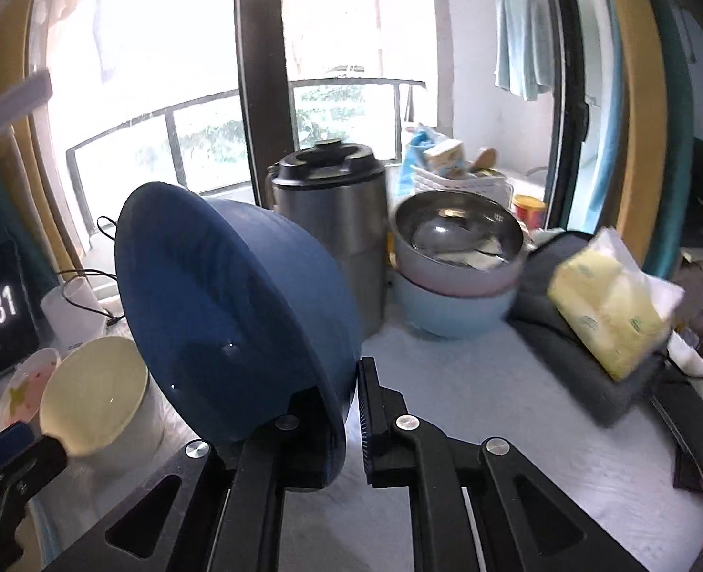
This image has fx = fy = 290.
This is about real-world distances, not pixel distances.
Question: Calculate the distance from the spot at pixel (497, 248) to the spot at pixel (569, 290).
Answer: The direct distance between the spot at pixel (497, 248) and the spot at pixel (569, 290) works out to 0.084 metres.

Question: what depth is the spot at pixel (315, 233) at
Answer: Along the camera's viewing axis, the spot at pixel (315, 233) is 0.202 metres out.

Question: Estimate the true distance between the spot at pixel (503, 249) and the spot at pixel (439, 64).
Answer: distance from the spot at pixel (503, 249) to the spot at pixel (439, 64) is roughly 2.084 metres

